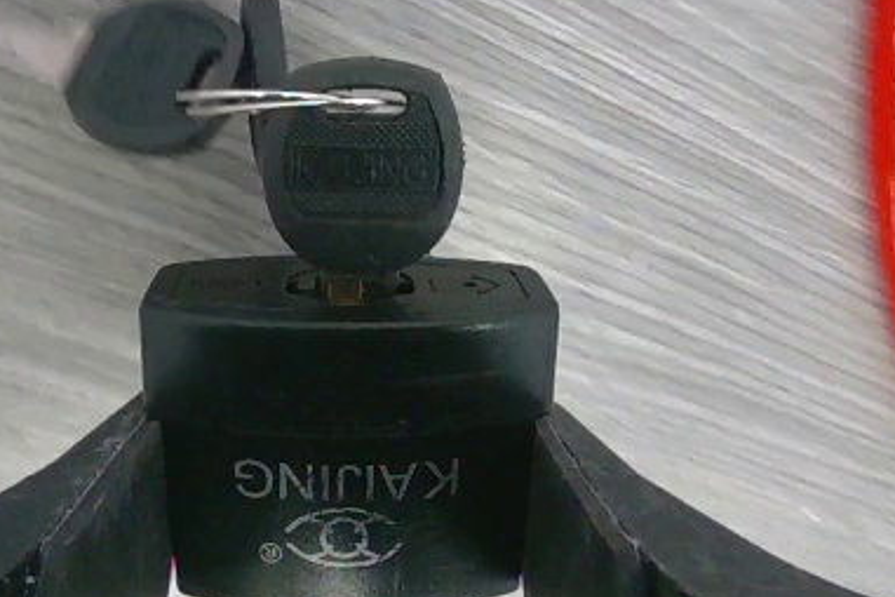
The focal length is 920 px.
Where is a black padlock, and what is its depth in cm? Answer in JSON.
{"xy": [346, 443], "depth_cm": 12.2}
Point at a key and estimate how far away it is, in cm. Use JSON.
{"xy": [362, 189], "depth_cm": 11.9}
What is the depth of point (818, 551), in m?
0.256
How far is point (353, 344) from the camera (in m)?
0.118
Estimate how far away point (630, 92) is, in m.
0.201
